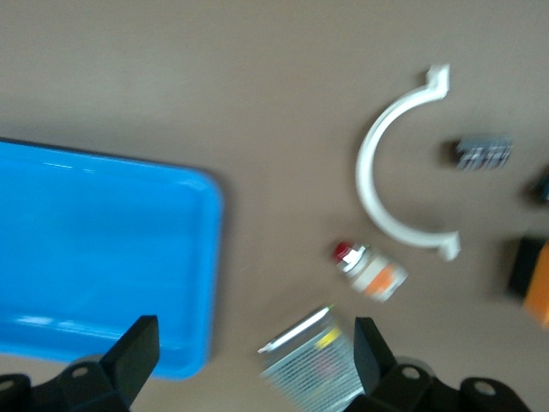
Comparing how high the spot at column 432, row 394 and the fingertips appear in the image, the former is lower.
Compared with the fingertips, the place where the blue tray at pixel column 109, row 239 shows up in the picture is higher.
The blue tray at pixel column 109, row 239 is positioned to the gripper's left.
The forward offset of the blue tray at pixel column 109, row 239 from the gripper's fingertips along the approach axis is 9.0 in.
